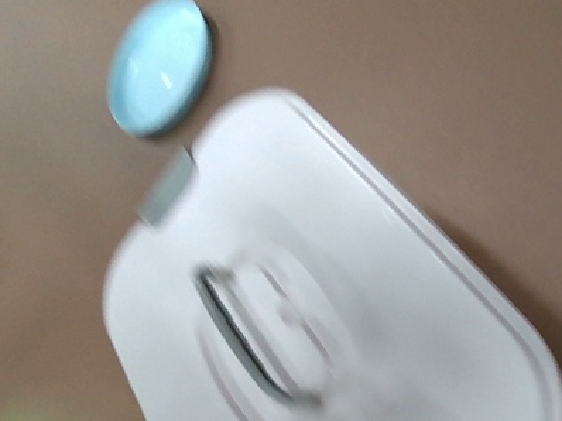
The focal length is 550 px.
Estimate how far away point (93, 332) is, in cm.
69.2
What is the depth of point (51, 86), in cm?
88.0
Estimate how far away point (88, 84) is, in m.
0.819
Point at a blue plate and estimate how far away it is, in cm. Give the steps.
Location: (164, 54)
Edge pixels: (128, 132), (193, 2)
Apparent size = sqrt((193 - 128)**2 + (132 - 2)**2) = 145 px
Real size ~ 18.4 cm
Depth = focal length * real size / apparent size = 550 * 18.4 / 145 = 69.8 cm
